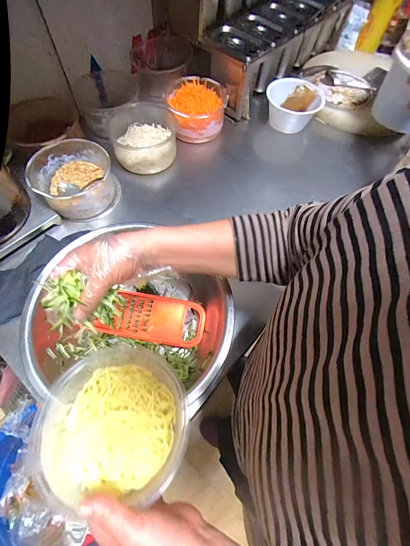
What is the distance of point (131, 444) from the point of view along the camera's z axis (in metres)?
0.306

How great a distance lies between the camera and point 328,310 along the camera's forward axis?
234mm

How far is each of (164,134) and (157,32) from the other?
0.338 m

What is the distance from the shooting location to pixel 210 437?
3.667 ft

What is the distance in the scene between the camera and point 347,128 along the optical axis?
86.0 cm

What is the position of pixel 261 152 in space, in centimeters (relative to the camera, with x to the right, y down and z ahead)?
(20.5, -43.5, 97.5)

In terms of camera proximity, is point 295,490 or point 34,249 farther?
point 34,249

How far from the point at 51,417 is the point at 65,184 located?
0.539 meters

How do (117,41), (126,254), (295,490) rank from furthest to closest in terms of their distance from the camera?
(117,41) > (126,254) > (295,490)

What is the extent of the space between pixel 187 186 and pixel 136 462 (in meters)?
0.644

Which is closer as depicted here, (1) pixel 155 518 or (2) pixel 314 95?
(1) pixel 155 518

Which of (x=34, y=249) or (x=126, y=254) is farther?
(x=34, y=249)

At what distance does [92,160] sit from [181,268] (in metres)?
0.479

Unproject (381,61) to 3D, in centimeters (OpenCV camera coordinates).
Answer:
(74.1, -88.9, 113.0)

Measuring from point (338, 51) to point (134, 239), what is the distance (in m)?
1.180

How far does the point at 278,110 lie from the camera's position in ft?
2.461

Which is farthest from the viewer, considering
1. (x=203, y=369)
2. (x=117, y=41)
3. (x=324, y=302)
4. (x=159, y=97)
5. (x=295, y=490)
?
(x=159, y=97)

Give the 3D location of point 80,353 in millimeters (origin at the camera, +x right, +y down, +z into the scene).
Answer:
(-235, 152, 506)

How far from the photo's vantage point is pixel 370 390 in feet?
0.588

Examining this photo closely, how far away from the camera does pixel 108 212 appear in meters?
0.662

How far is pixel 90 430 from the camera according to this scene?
0.311 m

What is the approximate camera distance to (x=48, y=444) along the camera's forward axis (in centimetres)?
30.6

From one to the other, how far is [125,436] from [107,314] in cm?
14.2
